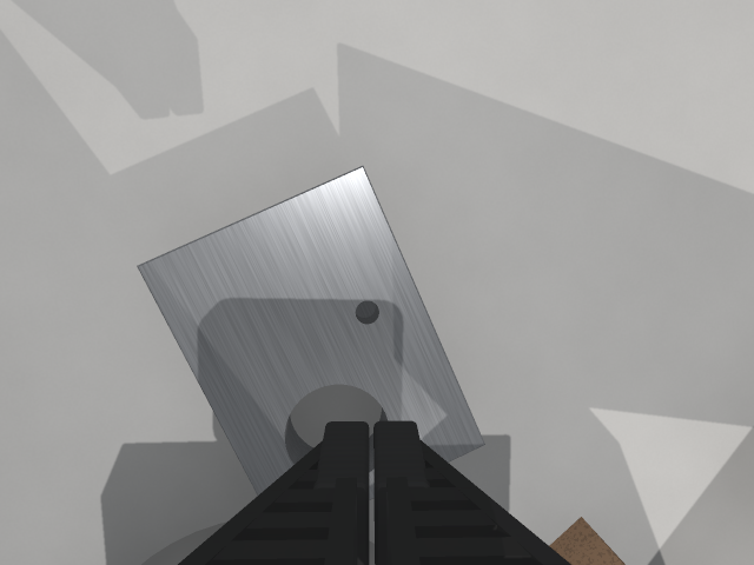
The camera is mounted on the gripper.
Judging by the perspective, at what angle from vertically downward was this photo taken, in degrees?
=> 9
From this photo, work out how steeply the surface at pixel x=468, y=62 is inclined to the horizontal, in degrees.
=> 0
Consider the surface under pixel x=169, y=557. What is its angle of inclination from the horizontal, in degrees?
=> 89
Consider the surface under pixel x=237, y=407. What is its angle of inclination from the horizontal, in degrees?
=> 0
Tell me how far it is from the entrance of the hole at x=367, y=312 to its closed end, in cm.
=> 1.0
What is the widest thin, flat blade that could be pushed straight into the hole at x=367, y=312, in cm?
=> 0.7
